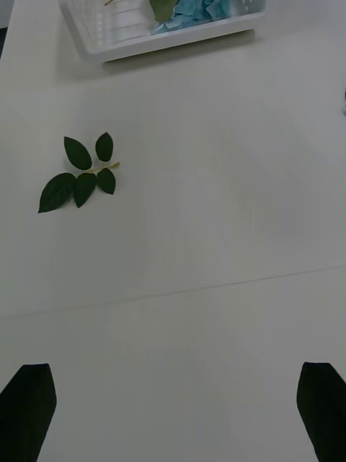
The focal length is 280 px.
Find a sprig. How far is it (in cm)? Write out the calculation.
Position in the image: (81, 176)
Opposite edges: (72, 138), (81, 206)
Size in the image = √((81 − 72)² + (206 − 138)²) = 69 px
Physical size ≈ 10.9 cm
Depth = focal length × physical size / size in the image = 280 × 10.9 / 69 = 44.2 cm
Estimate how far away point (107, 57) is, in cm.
52.6
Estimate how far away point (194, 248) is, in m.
0.36
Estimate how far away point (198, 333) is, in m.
0.32
